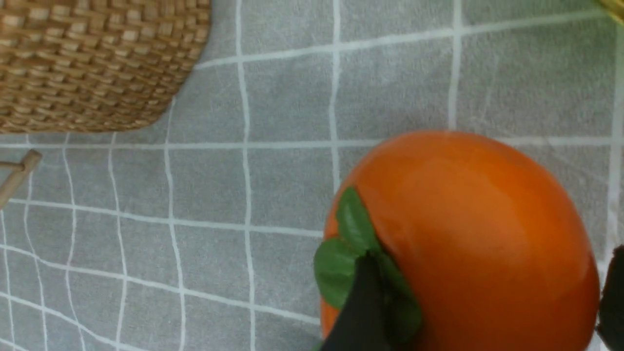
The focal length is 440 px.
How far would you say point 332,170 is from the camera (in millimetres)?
186

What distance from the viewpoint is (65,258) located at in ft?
0.975

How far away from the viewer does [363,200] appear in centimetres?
11.4

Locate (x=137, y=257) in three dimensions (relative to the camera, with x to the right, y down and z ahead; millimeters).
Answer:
(-107, 43, 258)

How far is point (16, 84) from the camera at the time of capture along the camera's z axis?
0.154m

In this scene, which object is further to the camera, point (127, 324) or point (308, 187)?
point (127, 324)

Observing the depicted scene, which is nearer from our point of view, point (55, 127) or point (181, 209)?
point (55, 127)

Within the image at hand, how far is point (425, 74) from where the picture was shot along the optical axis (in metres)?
0.162

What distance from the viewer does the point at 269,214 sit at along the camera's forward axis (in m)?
0.206

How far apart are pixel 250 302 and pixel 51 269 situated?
17.8 cm

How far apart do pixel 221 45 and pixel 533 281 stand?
0.171m

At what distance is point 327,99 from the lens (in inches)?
7.23

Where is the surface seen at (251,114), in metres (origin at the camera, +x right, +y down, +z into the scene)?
(-0.033, -0.032, 0.205)

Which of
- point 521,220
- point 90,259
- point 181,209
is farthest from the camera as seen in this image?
point 90,259

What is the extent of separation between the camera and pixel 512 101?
14.8 centimetres

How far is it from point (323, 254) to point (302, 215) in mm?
74

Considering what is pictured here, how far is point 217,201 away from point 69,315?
0.164 metres

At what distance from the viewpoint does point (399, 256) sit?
0.106 m

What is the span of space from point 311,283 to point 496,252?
113 mm

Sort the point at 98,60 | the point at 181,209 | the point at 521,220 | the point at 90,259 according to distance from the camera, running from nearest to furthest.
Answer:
the point at 521,220, the point at 98,60, the point at 181,209, the point at 90,259

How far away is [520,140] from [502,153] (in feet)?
0.155

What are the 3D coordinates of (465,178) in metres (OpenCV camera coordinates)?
(0.033, -0.001, 0.103)

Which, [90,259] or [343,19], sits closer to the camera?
[343,19]
